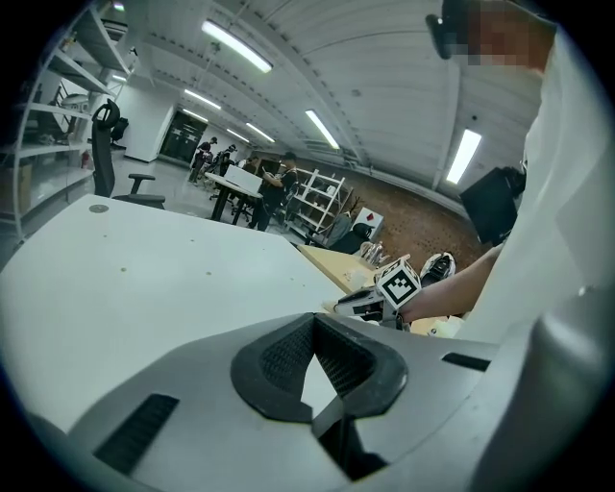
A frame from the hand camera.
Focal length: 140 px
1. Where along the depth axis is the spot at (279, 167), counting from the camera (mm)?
Around 3939 millimetres
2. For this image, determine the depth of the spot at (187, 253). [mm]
Around 270 millimetres
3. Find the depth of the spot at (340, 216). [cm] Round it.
Around 346 centimetres
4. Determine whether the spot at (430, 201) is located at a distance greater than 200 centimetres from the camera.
Yes
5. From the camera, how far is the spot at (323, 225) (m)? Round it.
Around 4.15 metres
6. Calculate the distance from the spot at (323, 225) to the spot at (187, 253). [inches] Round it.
Around 156 inches
